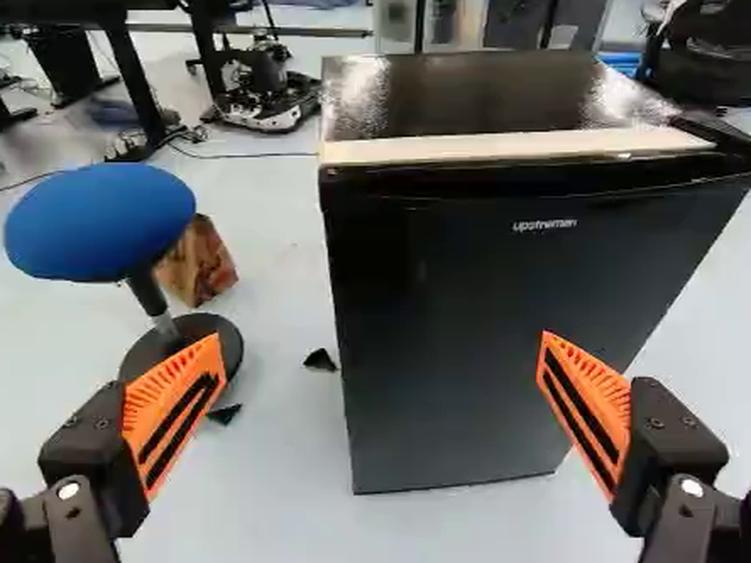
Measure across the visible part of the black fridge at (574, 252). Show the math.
Physical size: about 45.6 cm
Endpoints: (329, 278), (718, 238)
Apparent size = sqrt((718 - 329)^2 + (278 - 238)^2) = 391 px
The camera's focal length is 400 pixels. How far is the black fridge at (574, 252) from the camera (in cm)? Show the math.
Distance = focal length * physical size / apparent size = 400 * 45.6 / 391 = 46.6 cm
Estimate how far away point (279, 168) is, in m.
2.002
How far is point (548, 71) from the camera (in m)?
0.605
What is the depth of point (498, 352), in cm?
57.3
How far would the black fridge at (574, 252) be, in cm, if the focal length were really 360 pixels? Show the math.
Distance = focal length * physical size / apparent size = 360 * 45.6 / 391 = 42.0 cm
